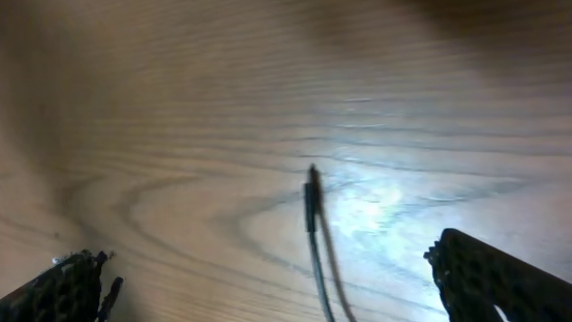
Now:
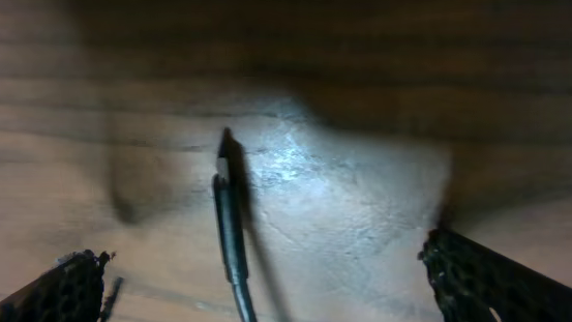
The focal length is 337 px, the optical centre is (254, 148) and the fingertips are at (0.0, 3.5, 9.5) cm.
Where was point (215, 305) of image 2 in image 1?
[300, 268]
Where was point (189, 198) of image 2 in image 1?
[292, 197]
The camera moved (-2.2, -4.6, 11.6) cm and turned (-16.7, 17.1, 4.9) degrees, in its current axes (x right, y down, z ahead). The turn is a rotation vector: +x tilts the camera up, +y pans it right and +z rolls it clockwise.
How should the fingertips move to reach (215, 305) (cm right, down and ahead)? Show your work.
Same point in image 1: (300, 268)
Lens distortion: small
With the camera's turn undone = (300, 268) rotated by (16.7, -17.1, -4.9) degrees = (204, 165)
Parallax in y = 165 - 305 = -140 px
Pixels from centre = 165 - 148 = 17 px
Depth = (focal length * move down - pixels from centre * move ahead) / parallax = (337 * (-4.6) - 17 * 11.6) / (-140) = (-1550.2 - 197.2) / (-140) = -1747.4 / (-140) = 12.5 cm
Right of the camera = (x - centre x) * depth / focal length = (215 - 254) * 12.5 / 337 = -1.4 cm
Down from the camera = (y - centre y) * depth / focal length = (305 - 148) * 12.5 / 337 = 5.8 cm
From the fingertips = (right, down, depth) - fingertips = (-1.4, 5.8, 12.5) - (0.0, 3.5, 9.5) = (-1.4, 2.3, 3.0) cm
Between the fingers? no
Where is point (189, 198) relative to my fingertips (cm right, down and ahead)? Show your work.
Same point in image 1: (292, 197)
Lens distortion: small
With the camera's turn undone = (292, 197) rotated by (16.7, -17.1, -4.9) degrees = (190, 98)
Parallax in y = 98 - 198 = -100 px
Pixels from centre = 98 - 148 = -50 px
Depth = (focal length * move down - pixels from centre * move ahead) / parallax = (337 * (-4.6) - (-50) * 11.6) / (-100) = (-1550.2 - (-580)) / (-100) = -970.2 / (-100) = 9.7 cm
Right of the camera = (x - centre x) * depth / focal length = (189 - 254) * 9.7 / 337 = -1.9 cm
Down from the camera = (y - centre y) * depth / focal length = (198 - 148) * 9.7 / 337 = 1.4 cm
From the fingertips = (right, down, depth) - fingertips = (-1.9, 1.4, 9.7) - (0.0, 3.5, 9.5) = (-1.9, -2.1, 0.2) cm
Between the fingers? maybe
